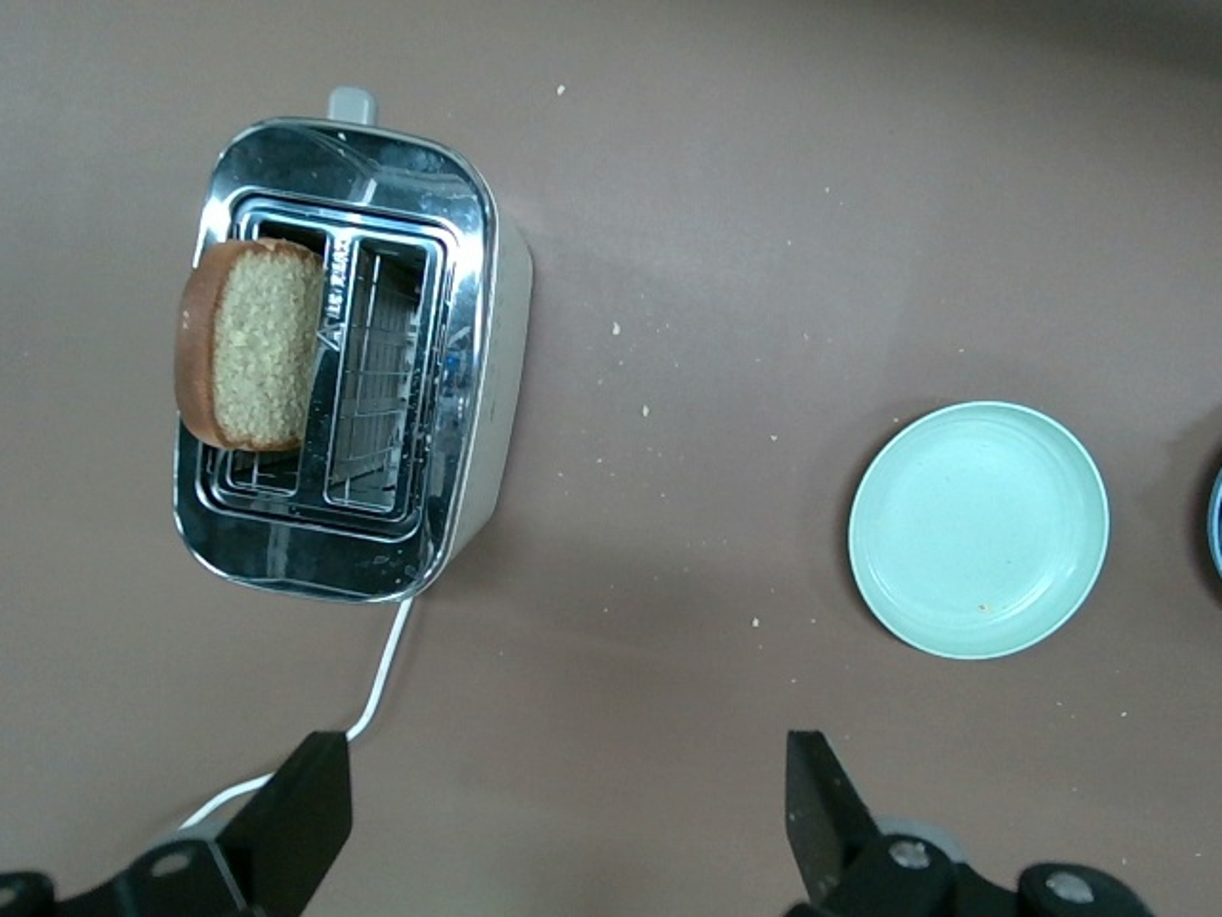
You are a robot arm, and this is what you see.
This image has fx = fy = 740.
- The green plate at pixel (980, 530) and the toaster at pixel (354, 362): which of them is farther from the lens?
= green plate
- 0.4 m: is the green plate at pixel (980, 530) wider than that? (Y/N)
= N
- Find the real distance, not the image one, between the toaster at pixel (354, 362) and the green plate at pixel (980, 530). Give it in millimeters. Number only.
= 471
